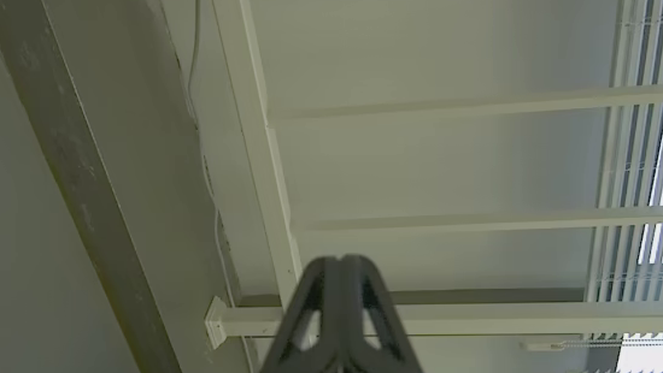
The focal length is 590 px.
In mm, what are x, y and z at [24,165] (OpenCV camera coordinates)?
(-368, -26, 693)

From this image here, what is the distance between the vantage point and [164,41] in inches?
37.32

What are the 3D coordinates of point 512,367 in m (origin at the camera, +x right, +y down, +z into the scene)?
(0.349, 0.350, 1.112)

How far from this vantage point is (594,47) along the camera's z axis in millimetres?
973

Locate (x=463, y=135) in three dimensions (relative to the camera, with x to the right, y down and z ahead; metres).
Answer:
(0.219, -0.085, 1.001)

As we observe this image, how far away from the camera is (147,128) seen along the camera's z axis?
0.87m

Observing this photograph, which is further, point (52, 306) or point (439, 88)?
point (439, 88)

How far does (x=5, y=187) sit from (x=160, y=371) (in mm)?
408

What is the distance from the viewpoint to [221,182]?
1.10 metres

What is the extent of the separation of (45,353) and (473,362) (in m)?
0.80

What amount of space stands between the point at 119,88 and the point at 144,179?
13.0 centimetres

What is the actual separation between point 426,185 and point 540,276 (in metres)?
0.30

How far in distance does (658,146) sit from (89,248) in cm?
82.4

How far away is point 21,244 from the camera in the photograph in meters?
0.68

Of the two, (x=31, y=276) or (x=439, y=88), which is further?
(x=439, y=88)

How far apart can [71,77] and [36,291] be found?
26.1 centimetres

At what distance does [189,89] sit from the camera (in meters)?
1.01

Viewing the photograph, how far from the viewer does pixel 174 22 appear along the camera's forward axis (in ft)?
3.18

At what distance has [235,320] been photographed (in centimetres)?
104.5

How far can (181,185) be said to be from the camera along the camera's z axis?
3.161ft
